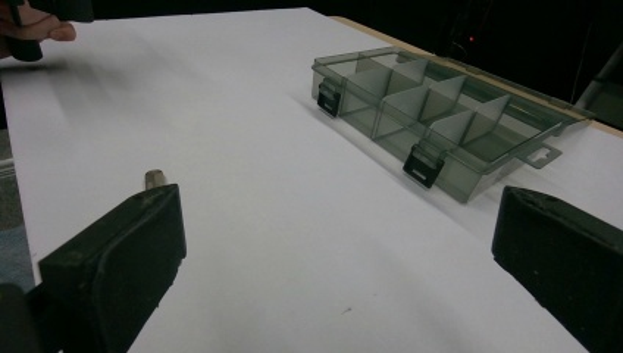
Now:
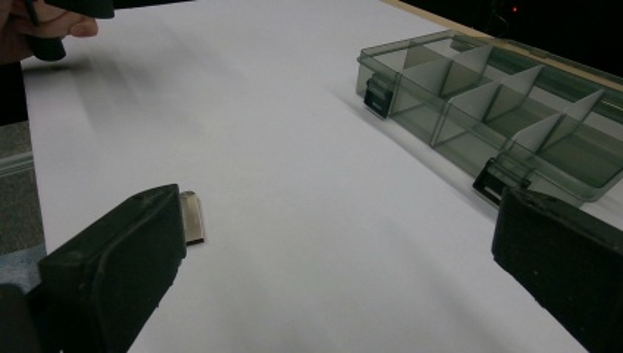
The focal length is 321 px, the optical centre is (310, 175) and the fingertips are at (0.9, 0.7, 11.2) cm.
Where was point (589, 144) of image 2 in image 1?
[501, 139]
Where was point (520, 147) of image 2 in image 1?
[438, 135]
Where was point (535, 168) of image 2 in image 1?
[447, 150]
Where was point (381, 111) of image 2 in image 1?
[331, 110]
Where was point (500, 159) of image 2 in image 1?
[422, 145]
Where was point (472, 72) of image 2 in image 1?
[410, 81]
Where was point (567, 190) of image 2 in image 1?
[471, 167]
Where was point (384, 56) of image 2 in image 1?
[336, 66]
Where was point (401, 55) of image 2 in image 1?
[352, 65]
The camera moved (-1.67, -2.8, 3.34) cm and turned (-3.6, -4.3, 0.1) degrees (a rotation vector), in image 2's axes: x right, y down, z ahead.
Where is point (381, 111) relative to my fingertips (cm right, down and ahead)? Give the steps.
Same point in image 1: (331, 110)
Lens distortion: small
Corrected for the turn = (331, 110) rotated by (3.6, 4.3, -0.1) degrees = (356, 88)
Parallax in x = 356 - 381 = -25 px
Pixels from centre = 356 - 310 = 46 px
Depth = (focal length * move right - pixels from centre * move ahead) / parallax = (321 * (-1.67) - 46 * 3.34) / (-25) = (-536.07 - 153.64) / (-25) = -689.71 / (-25) = 27.6 cm
Right of the camera = (x - centre x) * depth / focal length = (381 - 310) * 27.6 / 321 = 6.1 cm
Down from the camera = (y - centre y) * depth / focal length = (111 - 175) * 27.6 / 321 = -5.5 cm
From the fingertips = (right, down, depth) - fingertips = (6.1, -5.5, 27.6) - (0.9, 0.7, 11.2) = (5.2, -6.2, 16.4) cm
Would the fingertips close on that exact spot? no
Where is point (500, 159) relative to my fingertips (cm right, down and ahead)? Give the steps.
Same point in image 1: (422, 145)
Lens distortion: small
Corrected for the turn = (422, 145) rotated by (3.6, 4.3, -0.1) degrees = (451, 123)
Parallax in x = 451 - 500 = -49 px
Pixels from centre = 451 - 310 = 141 px
Depth = (focal length * move right - pixels from centre * move ahead) / parallax = (321 * (-1.67) - 141 * 3.34) / (-49) = (-536.07 - 470.94) / (-49) = -1007.01 / (-49) = 20.6 cm
Right of the camera = (x - centre x) * depth / focal length = (500 - 310) * 20.6 / 321 = 12.2 cm
Down from the camera = (y - centre y) * depth / focal length = (159 - 175) * 20.6 / 321 = -1.0 cm
From the fingertips = (right, down, depth) - fingertips = (12.2, -1.0, 20.6) - (0.9, 0.7, 11.2) = (11.3, -1.7, 9.4) cm
Would the fingertips close on that exact spot? no
